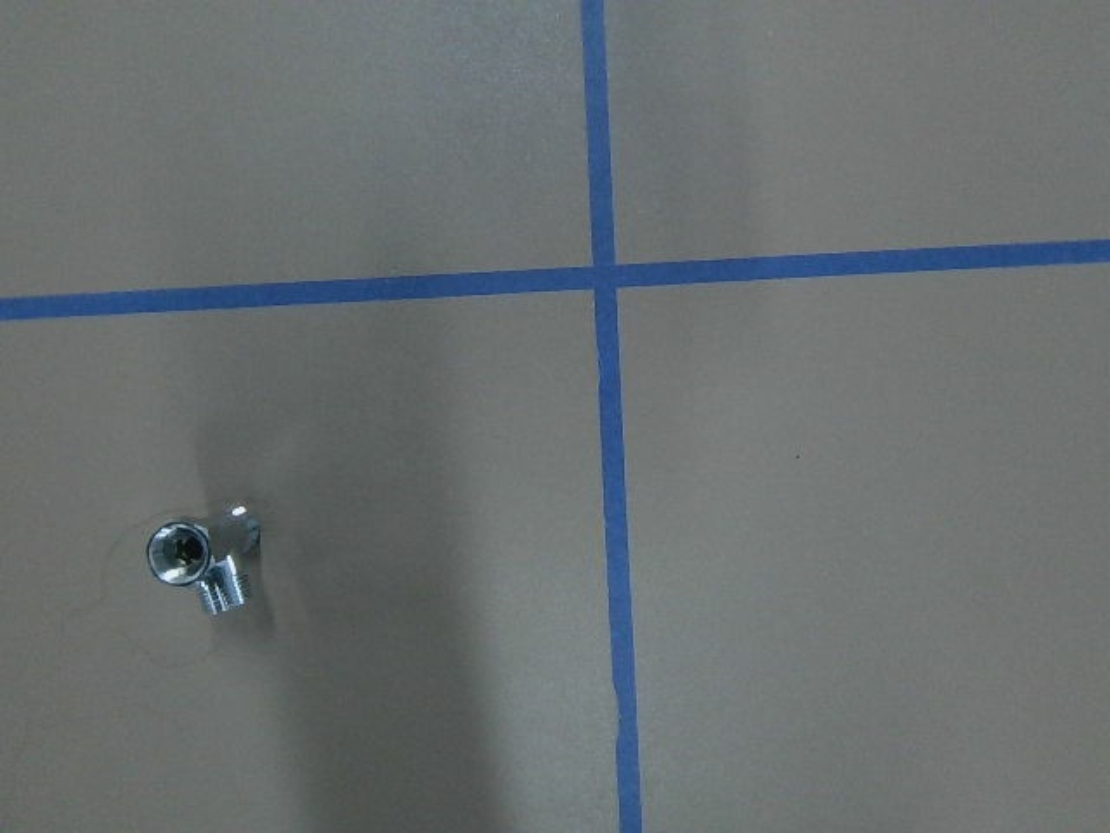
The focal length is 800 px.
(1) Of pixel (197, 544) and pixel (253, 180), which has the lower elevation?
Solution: Pixel (253, 180).
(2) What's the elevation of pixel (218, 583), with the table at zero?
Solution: Roughly 1.4 inches.
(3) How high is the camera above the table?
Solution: Roughly 14.0 inches.
